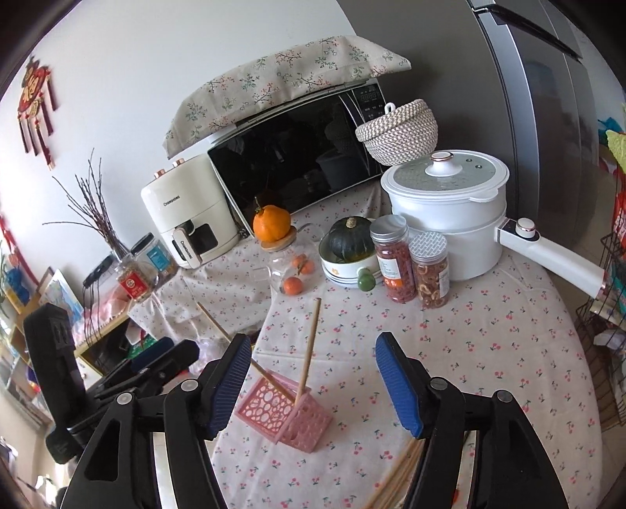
| est. distance the pink basket @ x=301, y=425 to the air fryer @ x=187, y=223 | 56.0 centimeters |
| foreground pick, the loose chopsticks @ x=398, y=469 vs point x=243, y=112 | The loose chopsticks @ x=398, y=469 |
| further back: point x=163, y=222 or the pink basket @ x=301, y=425 | Point x=163, y=222 |
| distance from camera to the air fryer @ x=187, y=223 | 57.2 centimeters |
| point x=471, y=213 camera range | 28.2 centimeters |
| closer one (point x=213, y=106, point x=235, y=264) | Point x=213, y=106 |
| point x=210, y=147 range from camera | 45.2 centimeters |
